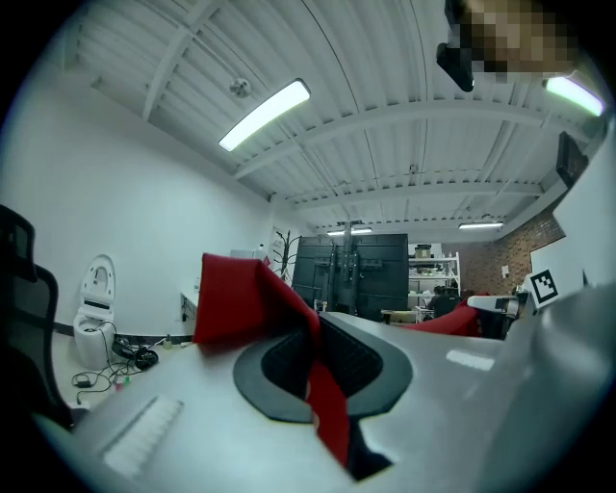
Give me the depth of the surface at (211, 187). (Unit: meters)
1.827 m or so.

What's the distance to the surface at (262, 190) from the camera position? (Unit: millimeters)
Approximately 2752 mm.

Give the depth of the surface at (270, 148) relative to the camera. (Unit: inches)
Close to 70.0 in.

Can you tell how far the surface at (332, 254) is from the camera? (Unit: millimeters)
Estimated at 1331 mm.

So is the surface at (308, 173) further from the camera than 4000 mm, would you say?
No.

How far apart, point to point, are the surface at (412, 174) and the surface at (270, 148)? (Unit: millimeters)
Looks like 2180 mm.

